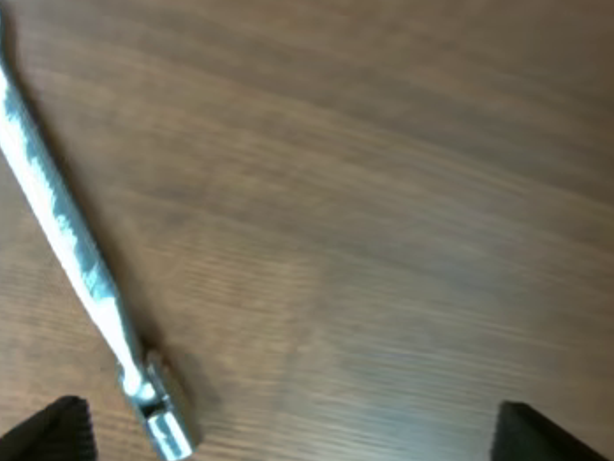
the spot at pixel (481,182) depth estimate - 19.0 cm.
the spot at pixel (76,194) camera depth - 17.0 cm.
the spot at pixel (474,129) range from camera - 18.5 cm.
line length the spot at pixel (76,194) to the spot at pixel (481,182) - 12.9 cm.
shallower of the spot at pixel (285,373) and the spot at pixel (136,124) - The spot at pixel (136,124).
